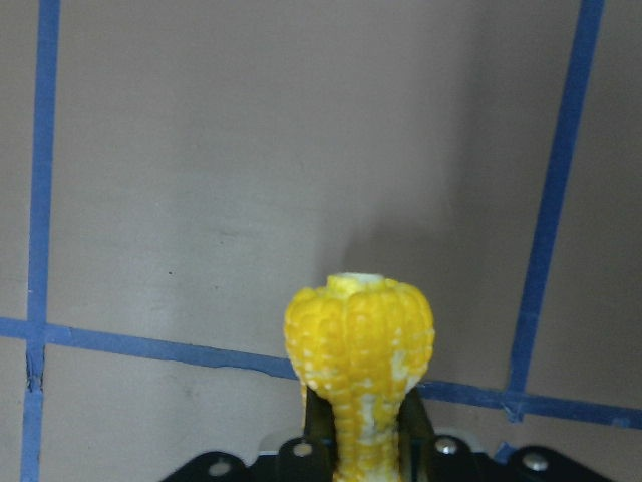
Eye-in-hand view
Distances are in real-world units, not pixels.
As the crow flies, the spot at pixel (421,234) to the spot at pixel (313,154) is 6.4 centimetres.
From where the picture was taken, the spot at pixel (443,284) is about 22.5 centimetres away.
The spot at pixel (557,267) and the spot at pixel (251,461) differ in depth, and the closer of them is the spot at pixel (251,461).
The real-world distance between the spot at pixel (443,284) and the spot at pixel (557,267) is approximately 5.4 centimetres.
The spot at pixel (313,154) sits 21.9 centimetres from the camera.
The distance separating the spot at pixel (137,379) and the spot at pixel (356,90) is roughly 18.1 centimetres.
